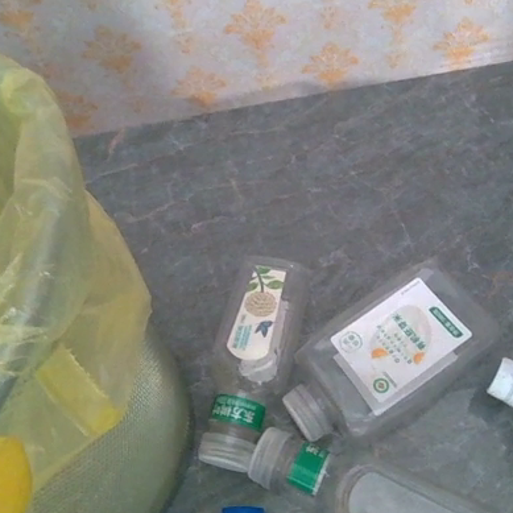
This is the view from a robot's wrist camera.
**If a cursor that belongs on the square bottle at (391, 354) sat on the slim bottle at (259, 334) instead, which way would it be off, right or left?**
Left.

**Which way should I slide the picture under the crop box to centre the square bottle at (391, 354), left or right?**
Left.

